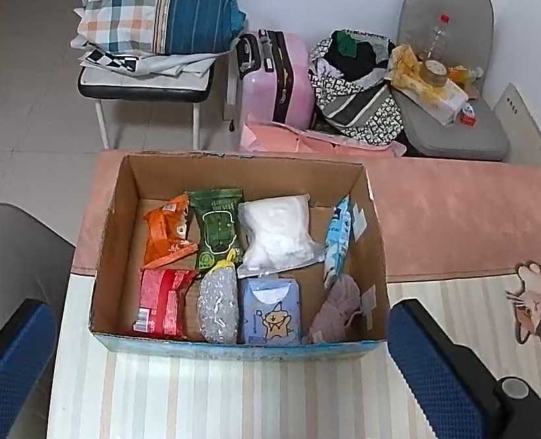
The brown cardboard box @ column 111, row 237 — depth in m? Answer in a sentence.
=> The camera depth at the brown cardboard box @ column 111, row 237 is 0.465 meters.
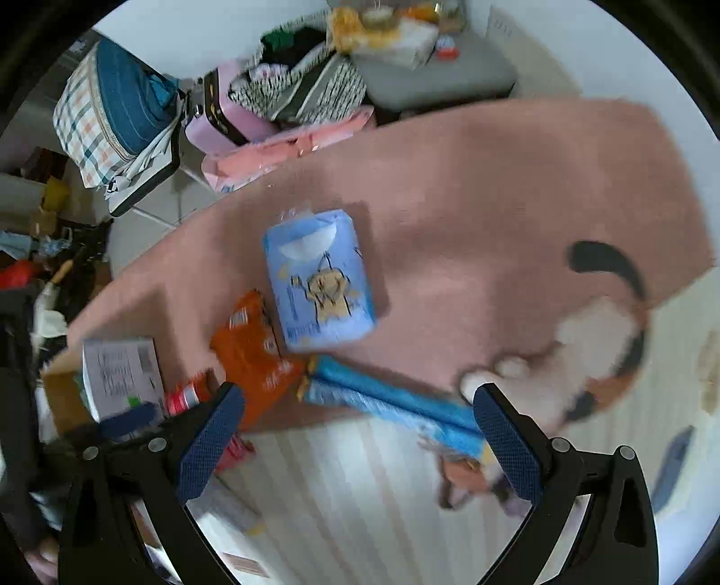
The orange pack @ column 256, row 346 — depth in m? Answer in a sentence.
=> The camera depth at the orange pack @ column 256, row 346 is 0.221 meters.
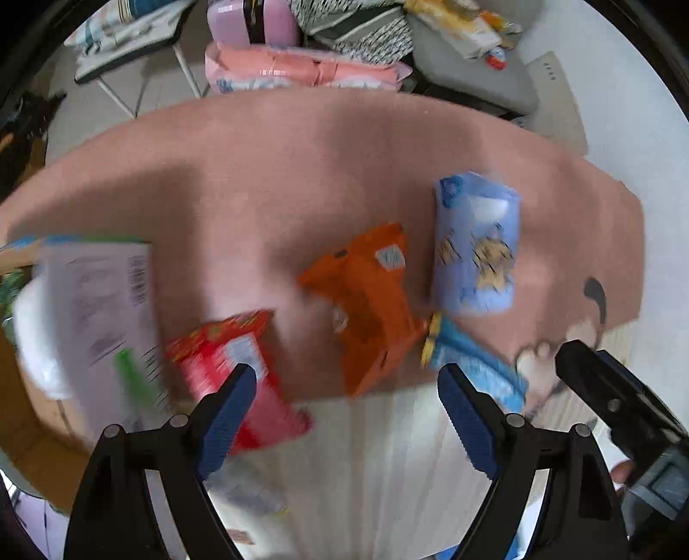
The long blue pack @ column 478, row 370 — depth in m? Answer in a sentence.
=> The camera depth at the long blue pack @ column 478, row 370 is 0.191 meters.
